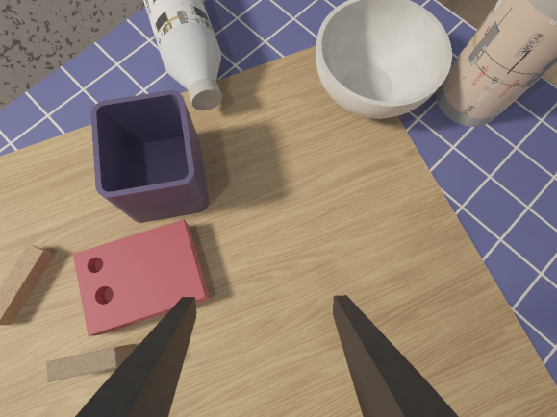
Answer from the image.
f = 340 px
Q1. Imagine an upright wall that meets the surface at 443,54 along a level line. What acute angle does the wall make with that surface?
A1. 7°

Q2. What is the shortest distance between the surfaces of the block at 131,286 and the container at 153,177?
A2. 11 mm

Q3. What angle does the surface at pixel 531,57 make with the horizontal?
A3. 90°

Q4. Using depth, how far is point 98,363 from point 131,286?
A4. 64 mm

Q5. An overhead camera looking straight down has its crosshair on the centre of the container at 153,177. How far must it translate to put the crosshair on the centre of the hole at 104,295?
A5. 124 mm

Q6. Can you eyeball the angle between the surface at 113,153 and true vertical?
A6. 0°

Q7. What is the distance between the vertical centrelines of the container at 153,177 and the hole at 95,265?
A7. 104 mm

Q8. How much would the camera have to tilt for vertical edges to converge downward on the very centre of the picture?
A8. 19°

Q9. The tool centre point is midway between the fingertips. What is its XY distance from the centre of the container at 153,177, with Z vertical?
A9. 168 mm

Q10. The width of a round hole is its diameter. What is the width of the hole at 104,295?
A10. 16 mm

